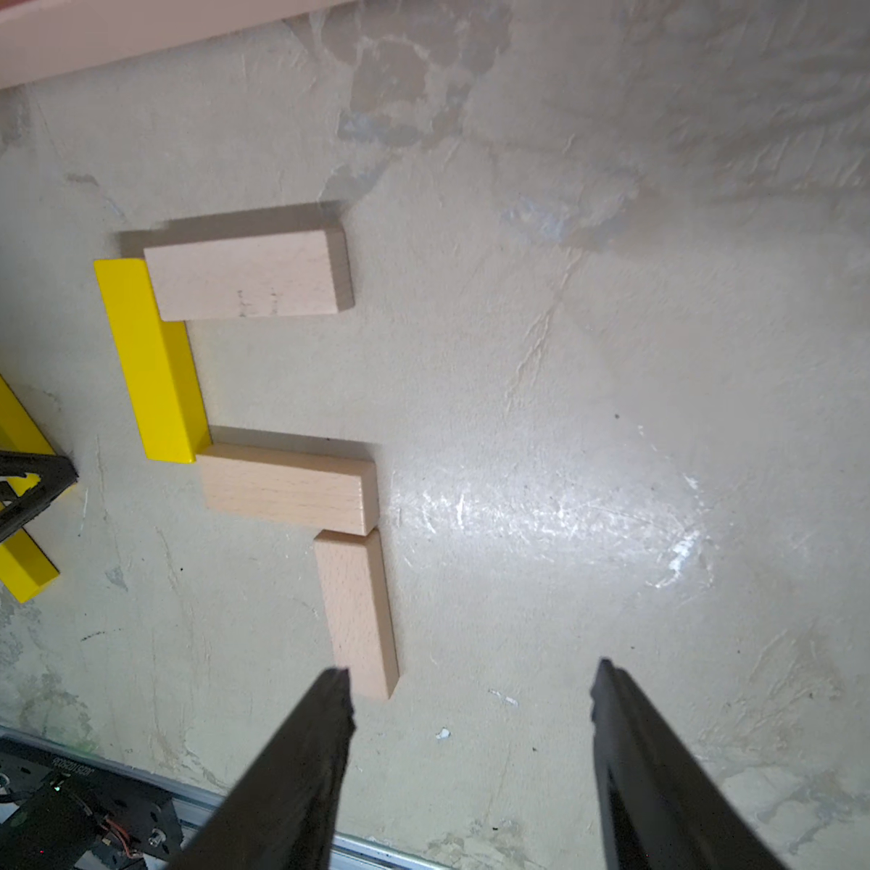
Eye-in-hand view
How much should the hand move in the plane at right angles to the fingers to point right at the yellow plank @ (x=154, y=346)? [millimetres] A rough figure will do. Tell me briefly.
Move the gripper 149 millimetres left and 20 millimetres up.
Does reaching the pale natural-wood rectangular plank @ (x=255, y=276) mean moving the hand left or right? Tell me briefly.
Confirmed: left.
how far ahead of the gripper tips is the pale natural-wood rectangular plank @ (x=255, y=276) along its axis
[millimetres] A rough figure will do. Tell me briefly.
Estimated 140 millimetres.
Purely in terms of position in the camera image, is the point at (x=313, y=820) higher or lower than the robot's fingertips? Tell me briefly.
The point at (x=313, y=820) is lower in the camera image.
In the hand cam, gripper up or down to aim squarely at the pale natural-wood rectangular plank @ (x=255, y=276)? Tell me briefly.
Shift up.
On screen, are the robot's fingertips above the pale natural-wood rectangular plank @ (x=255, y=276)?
No.
